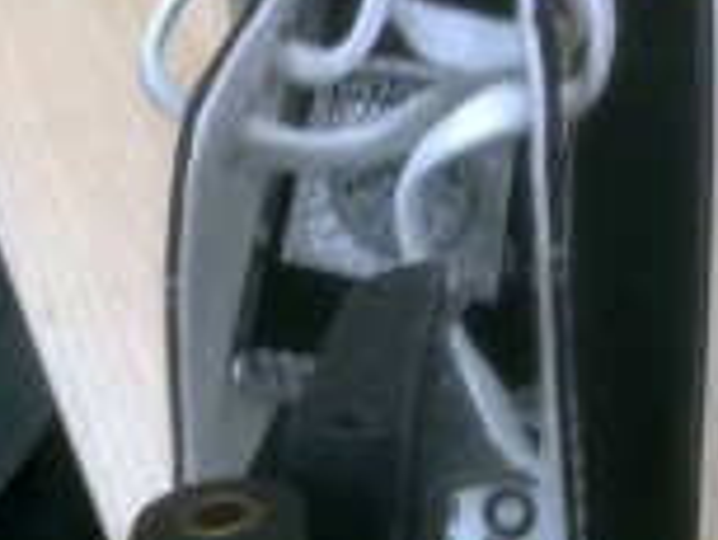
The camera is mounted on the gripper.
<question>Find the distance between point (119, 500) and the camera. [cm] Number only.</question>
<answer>20.3</answer>
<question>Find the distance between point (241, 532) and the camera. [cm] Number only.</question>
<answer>6.8</answer>
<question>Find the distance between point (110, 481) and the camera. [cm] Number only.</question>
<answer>20.4</answer>
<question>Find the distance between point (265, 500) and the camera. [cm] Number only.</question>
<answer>7.1</answer>
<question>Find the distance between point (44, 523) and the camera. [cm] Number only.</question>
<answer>29.2</answer>
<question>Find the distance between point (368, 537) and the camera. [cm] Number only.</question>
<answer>7.2</answer>
